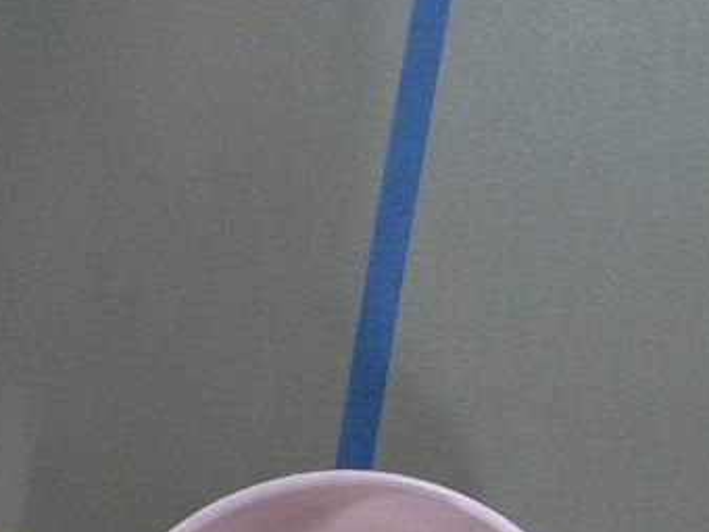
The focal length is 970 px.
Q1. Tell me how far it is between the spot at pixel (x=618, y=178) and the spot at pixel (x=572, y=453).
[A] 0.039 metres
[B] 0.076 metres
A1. [B]

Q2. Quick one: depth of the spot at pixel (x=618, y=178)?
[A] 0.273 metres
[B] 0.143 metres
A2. [A]

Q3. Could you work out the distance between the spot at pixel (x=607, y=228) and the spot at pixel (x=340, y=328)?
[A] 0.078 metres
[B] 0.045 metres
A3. [A]

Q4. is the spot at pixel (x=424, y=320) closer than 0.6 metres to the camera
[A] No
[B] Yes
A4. [B]

